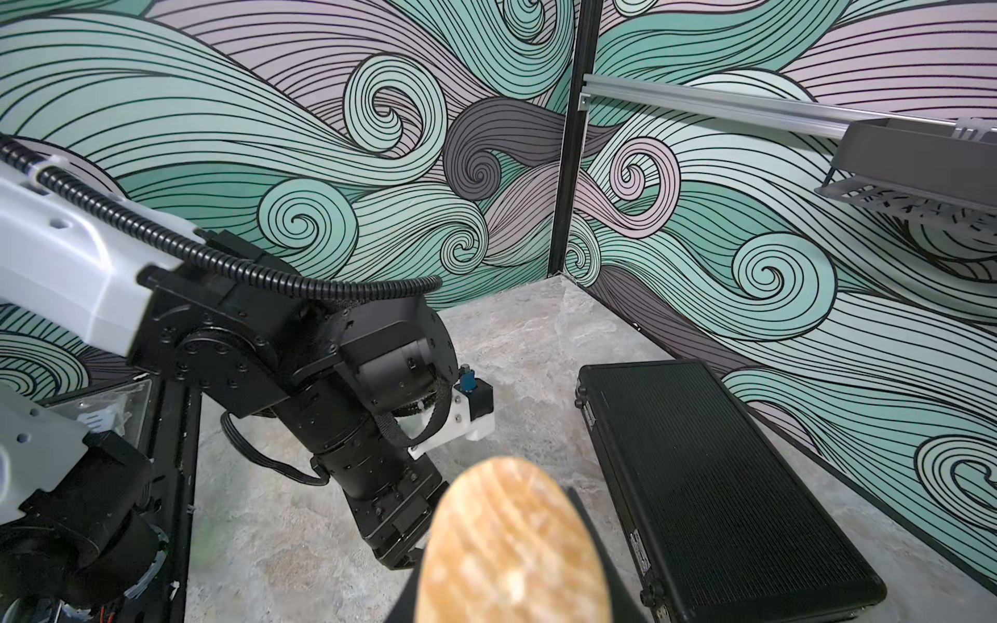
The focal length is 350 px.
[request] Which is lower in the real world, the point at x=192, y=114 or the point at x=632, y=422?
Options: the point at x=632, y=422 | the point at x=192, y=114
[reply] the point at x=632, y=422
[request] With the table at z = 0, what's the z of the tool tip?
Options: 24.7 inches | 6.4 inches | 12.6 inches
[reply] 12.6 inches
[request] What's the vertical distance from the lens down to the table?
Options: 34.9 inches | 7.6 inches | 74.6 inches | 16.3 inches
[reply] 16.3 inches
